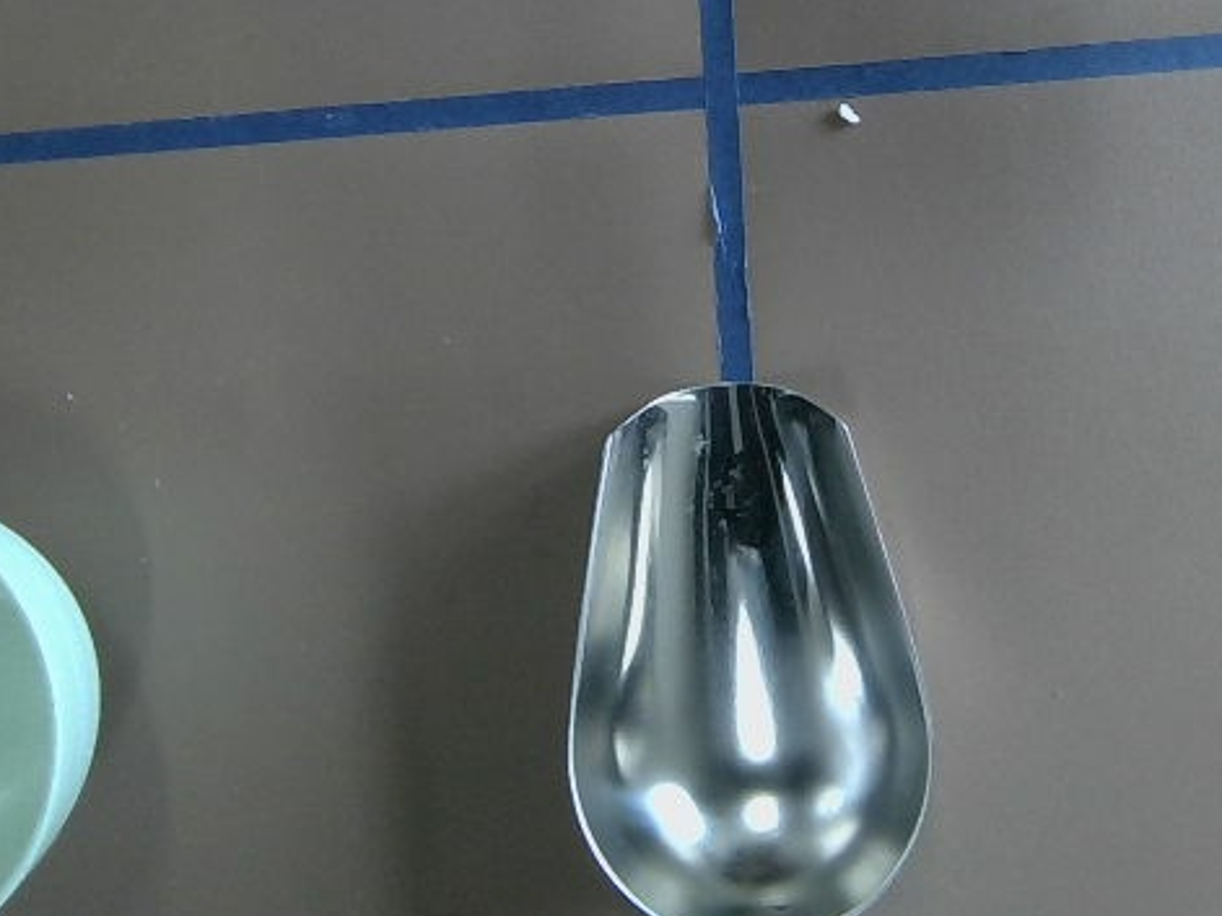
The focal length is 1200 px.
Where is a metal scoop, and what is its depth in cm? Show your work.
Location: (751, 738)
Edges: (577, 657), (914, 657)
Span in pixels = 914 - 577 = 337 px
Real span ~ 9.3 cm
Depth = focal length * real span / span in pixels = 1200 * 9.3 / 337 = 33.1 cm
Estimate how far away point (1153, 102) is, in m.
0.354
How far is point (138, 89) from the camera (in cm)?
38.3
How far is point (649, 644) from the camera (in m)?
0.335
